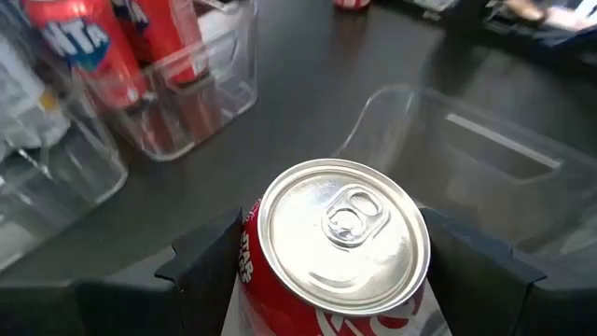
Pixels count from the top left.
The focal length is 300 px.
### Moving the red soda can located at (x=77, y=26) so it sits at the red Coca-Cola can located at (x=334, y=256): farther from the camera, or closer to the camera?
closer

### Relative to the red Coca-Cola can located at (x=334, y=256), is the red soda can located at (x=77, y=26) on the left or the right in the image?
left

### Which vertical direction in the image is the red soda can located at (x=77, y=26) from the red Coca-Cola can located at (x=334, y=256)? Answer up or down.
up

